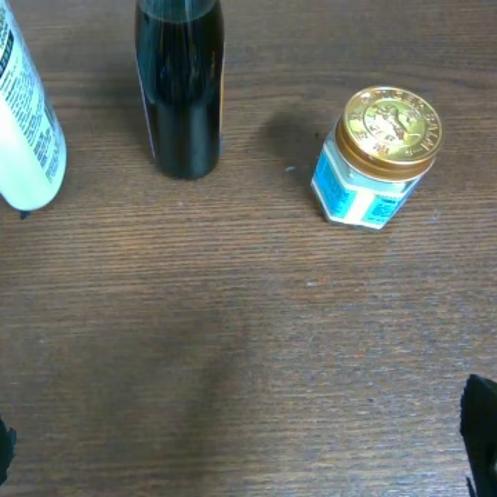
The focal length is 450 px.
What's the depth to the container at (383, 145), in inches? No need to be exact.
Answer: 6 inches
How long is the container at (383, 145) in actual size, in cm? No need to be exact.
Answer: 6 centimeters
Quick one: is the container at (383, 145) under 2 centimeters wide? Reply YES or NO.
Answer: NO
